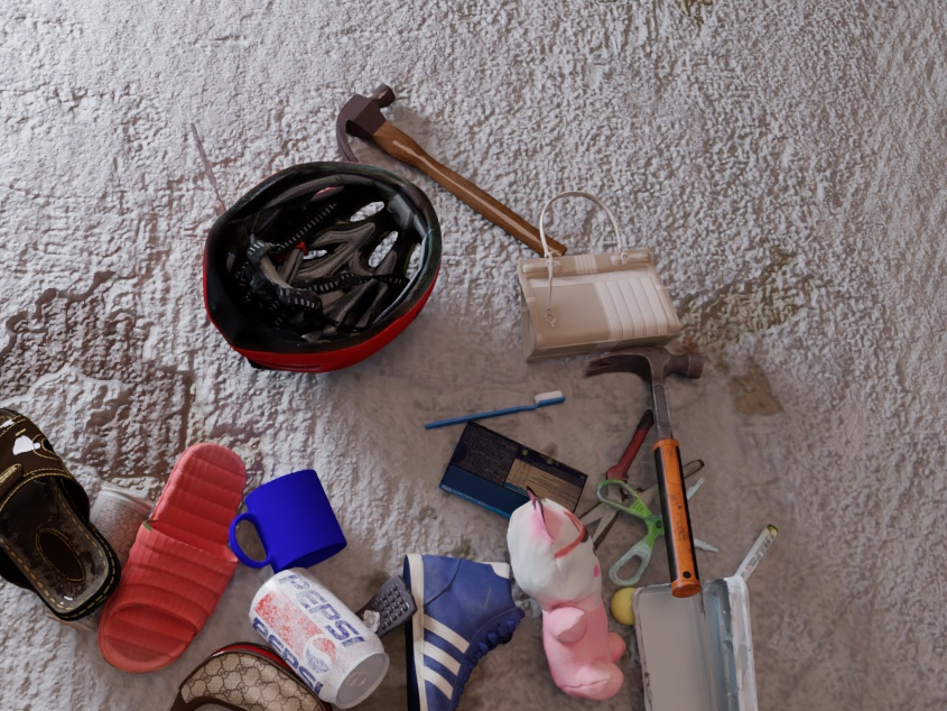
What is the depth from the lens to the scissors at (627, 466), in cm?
116.4
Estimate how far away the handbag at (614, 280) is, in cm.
121.9
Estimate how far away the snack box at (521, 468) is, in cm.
114.2
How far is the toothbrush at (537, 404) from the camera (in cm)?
117.2
